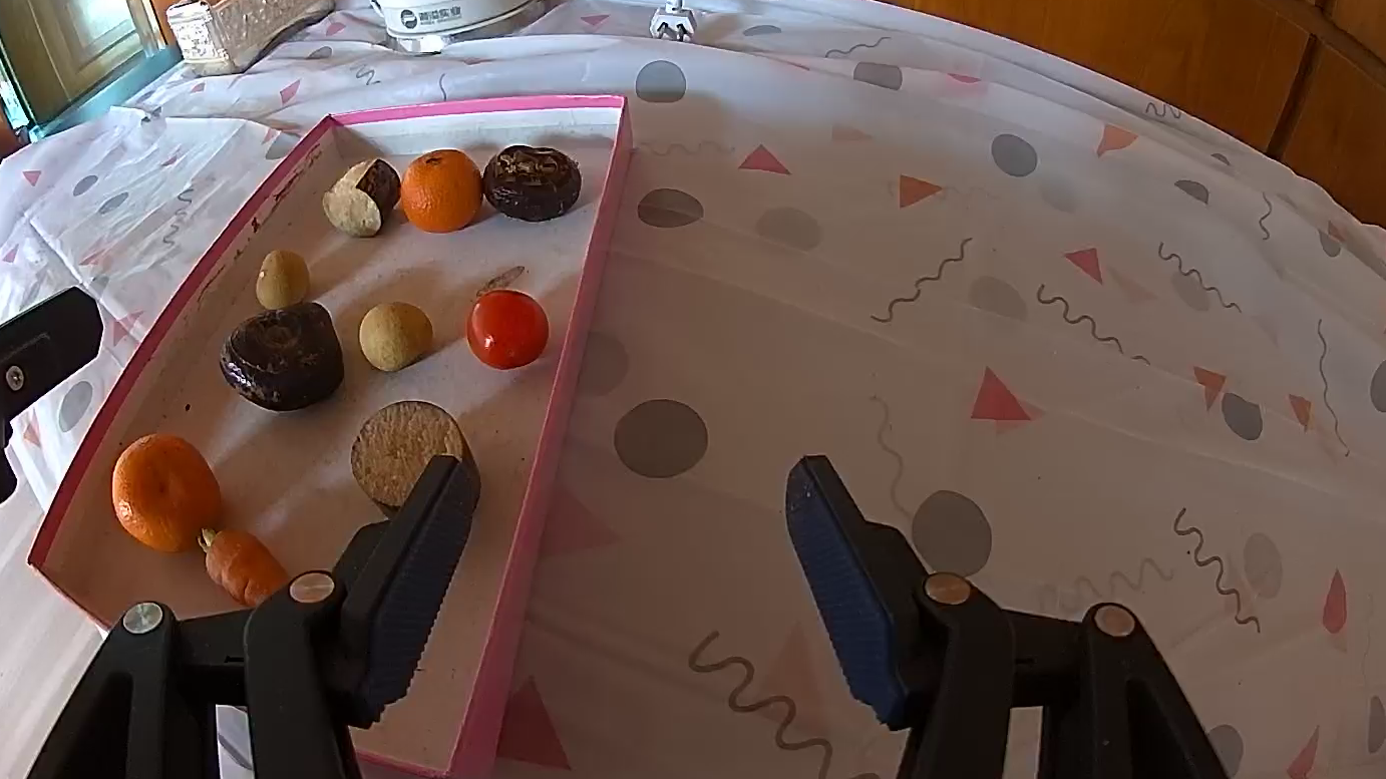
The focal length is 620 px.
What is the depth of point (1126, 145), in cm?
28.3
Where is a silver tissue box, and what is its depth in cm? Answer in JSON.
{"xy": [251, 17], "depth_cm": 53.0}
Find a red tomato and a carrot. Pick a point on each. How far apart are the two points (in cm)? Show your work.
Red tomato: pixel (508, 328), depth ≈ 21.2 cm
Carrot: pixel (243, 568), depth ≈ 14.9 cm
Difference across the image ≈ 10.5 cm
Depth difference = 21.2 − 14.9 = 6.3 cm
Total distance = √(difference across the image² + depth difference²) = √(10.5² + 6.3²) = 12.2 cm
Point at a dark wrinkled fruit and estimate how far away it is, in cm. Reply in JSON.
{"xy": [281, 353], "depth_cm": 20.2}
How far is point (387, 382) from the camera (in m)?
0.22
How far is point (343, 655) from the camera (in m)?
0.06
